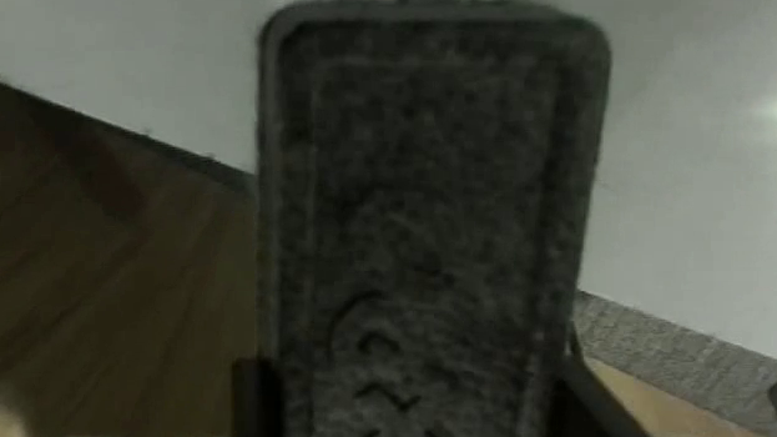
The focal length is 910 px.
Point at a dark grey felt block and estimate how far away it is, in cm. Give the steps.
Pixel: (429, 157)
Edges: (258, 287), (570, 316)
Apparent size = √((570 − 258)² + (316 − 287)²) = 313 px
Real size ≈ 5.3 cm
Distance = focal length × real size ÷ apparent size = 910 × 5.3 ÷ 313 = 15.4 cm
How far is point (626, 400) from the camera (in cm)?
107.3
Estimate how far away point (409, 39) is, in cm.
14.1
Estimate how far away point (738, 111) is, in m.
0.205
